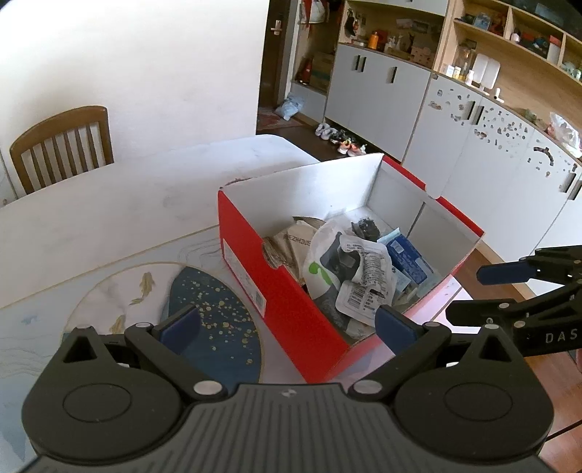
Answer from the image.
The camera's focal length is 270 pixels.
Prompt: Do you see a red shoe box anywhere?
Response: yep

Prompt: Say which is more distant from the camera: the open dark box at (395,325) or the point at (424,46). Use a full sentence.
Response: I don't see the open dark box anywhere in the frame.

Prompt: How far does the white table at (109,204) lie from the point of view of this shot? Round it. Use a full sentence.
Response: The white table at (109,204) sits 15 inches from the camera.

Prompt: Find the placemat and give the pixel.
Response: (210,320)

